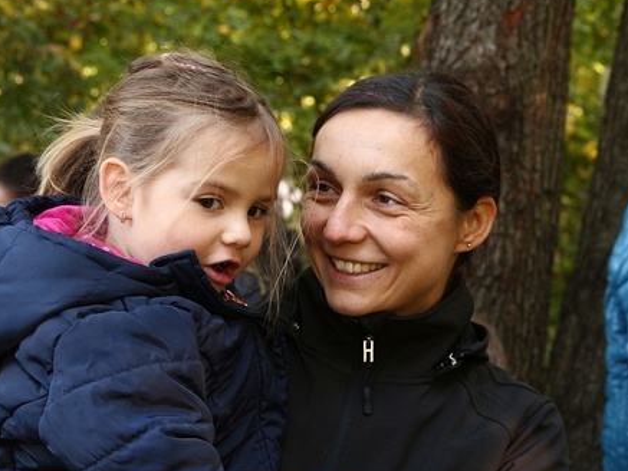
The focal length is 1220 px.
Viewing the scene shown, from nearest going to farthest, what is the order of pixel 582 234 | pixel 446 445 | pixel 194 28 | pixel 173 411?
1. pixel 173 411
2. pixel 446 445
3. pixel 582 234
4. pixel 194 28

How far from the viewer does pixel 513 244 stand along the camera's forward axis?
4255 mm

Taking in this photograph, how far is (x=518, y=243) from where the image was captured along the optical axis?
4.27m

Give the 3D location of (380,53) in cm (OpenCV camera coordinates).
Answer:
(39, -108, 723)

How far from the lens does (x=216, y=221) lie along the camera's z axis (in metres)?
2.06

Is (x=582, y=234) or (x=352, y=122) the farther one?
(x=582, y=234)

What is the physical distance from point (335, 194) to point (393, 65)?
506 centimetres

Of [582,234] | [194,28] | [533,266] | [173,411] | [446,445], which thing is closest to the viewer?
[173,411]

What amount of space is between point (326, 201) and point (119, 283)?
1.64 feet

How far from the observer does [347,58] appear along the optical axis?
709 cm

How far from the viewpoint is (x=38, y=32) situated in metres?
8.04

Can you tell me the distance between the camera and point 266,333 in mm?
2226

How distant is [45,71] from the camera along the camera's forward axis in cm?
810

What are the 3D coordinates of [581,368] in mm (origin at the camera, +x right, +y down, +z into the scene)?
(1178, 587, 5307)

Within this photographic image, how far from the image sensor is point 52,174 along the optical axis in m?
2.34

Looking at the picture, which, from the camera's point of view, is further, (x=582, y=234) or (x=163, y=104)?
(x=582, y=234)

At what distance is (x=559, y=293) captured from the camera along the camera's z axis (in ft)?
25.3

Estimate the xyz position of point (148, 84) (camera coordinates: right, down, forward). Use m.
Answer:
(-0.29, -0.27, 2.17)

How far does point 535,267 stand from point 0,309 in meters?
2.73

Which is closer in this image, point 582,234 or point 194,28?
point 582,234

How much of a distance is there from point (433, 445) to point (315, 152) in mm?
592

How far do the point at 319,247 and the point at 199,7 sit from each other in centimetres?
606

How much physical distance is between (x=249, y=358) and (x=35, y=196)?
20.3 inches
